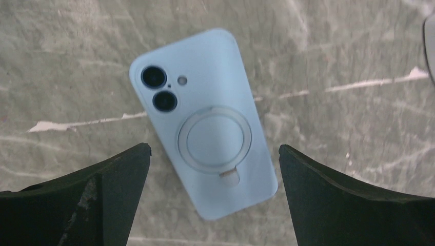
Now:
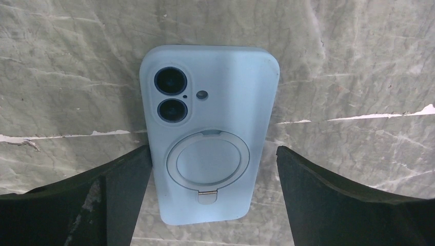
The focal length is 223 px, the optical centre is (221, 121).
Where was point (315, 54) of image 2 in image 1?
[298, 28]
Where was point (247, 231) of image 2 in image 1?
[272, 228]
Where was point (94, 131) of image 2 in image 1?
[124, 114]
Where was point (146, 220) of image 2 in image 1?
[170, 216]
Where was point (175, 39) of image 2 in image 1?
[186, 26]
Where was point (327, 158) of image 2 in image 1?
[334, 131]
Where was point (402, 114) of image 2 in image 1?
[393, 79]
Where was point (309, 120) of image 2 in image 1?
[308, 91]
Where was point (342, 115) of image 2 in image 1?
[336, 84]
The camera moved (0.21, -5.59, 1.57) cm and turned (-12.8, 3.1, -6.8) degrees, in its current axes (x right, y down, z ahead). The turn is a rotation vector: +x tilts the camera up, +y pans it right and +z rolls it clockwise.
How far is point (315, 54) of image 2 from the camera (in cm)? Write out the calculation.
In image 1: (298, 28)
Lens distortion: small
Without the rotation = (298, 28) rotated by (12.8, -3.1, 6.8) degrees = (308, -24)
Parallax in y = -24 - 54 = -78 px
Pixels from centre = -24 - 121 = -145 px
Depth = (focal length * move down - pixels from centre * move ahead) / parallax = (223 * (-5.59) - (-145) * 1.57) / (-78) = (-1246.57 - (-227.65)) / (-78) = -1018.92 / (-78) = 13.1 cm
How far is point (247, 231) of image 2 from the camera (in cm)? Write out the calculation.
In image 1: (272, 228)
Lens distortion: small
Without the rotation = (272, 228) rotated by (12.8, -3.1, 6.8) degrees = (247, 175)
Parallax in y = 175 - 231 = -56 px
Pixels from centre = 175 - 121 = 54 px
Depth = (focal length * move down - pixels from centre * move ahead) / parallax = (223 * (-5.59) - 54 * 1.57) / (-56) = (-1246.57 - 84.78) / (-56) = -1331.35 / (-56) = 23.8 cm
